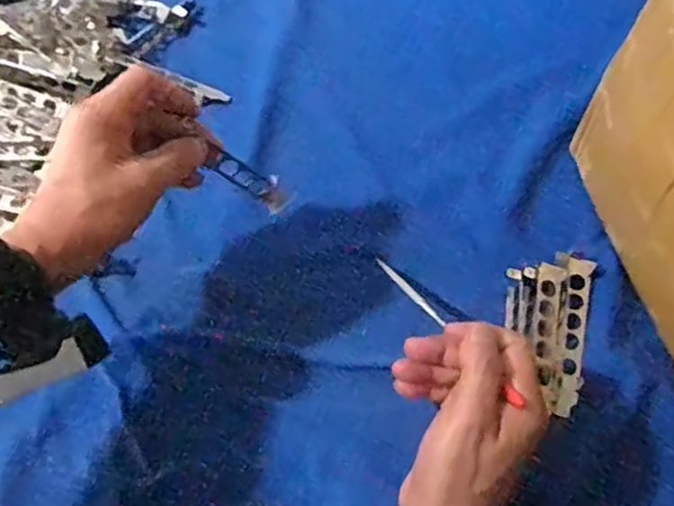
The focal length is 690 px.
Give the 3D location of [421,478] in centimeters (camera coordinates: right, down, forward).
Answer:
(4.6, 12.4, 38.0)

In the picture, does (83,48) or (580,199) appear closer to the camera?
(580,199)

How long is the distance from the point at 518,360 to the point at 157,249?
0.963ft

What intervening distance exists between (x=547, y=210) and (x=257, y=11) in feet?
1.13

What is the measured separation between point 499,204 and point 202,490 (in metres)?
0.31

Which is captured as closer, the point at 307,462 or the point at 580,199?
the point at 307,462

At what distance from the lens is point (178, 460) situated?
18.37 inches

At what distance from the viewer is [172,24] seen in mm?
658

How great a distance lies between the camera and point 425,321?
1.648 feet

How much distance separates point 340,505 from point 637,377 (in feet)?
0.73

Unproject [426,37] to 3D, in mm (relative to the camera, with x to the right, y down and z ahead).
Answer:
(85, -205, 663)

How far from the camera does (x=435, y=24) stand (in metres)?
0.67

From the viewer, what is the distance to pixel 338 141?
608 mm

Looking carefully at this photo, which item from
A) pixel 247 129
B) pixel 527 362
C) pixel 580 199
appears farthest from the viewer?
pixel 247 129

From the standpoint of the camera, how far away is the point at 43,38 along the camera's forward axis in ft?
2.03

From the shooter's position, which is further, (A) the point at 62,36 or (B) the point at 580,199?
(A) the point at 62,36

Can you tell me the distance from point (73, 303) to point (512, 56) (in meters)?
0.43

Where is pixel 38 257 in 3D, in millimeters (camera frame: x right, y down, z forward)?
(-167, 3, 387)

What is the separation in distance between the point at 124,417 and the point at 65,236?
5.71 inches

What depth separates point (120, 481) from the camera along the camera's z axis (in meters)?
0.46

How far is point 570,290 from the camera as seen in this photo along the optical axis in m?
0.51

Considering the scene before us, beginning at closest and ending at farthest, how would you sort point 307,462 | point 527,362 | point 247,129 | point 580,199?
point 527,362 → point 307,462 → point 580,199 → point 247,129

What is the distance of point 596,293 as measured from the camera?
0.51 meters
